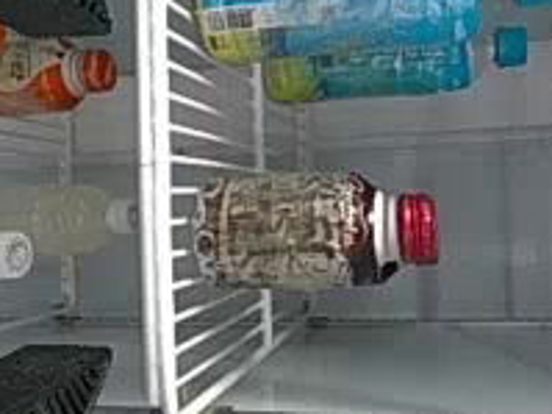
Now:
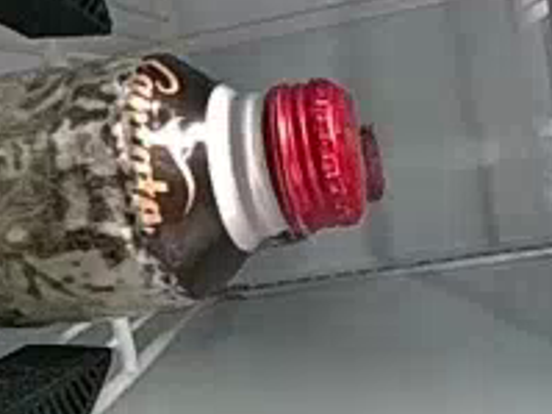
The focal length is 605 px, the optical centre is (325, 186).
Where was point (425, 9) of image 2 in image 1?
[480, 144]
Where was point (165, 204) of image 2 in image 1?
[355, 237]
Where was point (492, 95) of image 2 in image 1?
[520, 209]
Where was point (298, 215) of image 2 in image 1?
[407, 253]
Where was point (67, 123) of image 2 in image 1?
[318, 198]
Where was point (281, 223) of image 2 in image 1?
[397, 256]
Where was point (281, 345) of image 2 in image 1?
[357, 351]
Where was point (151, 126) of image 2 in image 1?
[352, 204]
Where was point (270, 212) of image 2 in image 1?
[394, 250]
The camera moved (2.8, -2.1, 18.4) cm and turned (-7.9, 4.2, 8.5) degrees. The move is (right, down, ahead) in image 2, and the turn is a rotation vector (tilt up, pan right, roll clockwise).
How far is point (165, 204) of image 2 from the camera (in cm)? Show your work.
In image 1: (355, 237)
Lens distortion: small
Corrected for the turn = (355, 237) rotated by (7.9, -4.2, -8.5) degrees = (312, 152)
Shift in x = 312 - 165 = 147 px
Pixels from centre = 312 - 325 = -13 px
Depth = (focal length × move right - pixels from centre × move ahead) / shift = (605 × 2.8 - (-13) × 18.4) / 147 = (1694 - (-239.2)) / 147 = 1933.2 / 147 = 13.2 cm
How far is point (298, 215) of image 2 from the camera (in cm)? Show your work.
In image 1: (407, 253)
Lens distortion: small
Corrected for the turn = (407, 253) rotated by (7.9, -4.2, -8.5) degrees = (365, 160)
Shift in x = 365 - 298 = 67 px
Pixels from centre = 365 - 325 = 40 px
Depth = (focal length × move right - pixels from centre × move ahead) / shift = (605 × 2.8 - 40 × 18.4) / 67 = (1694 - 736) / 67 = 958 / 67 = 14.3 cm
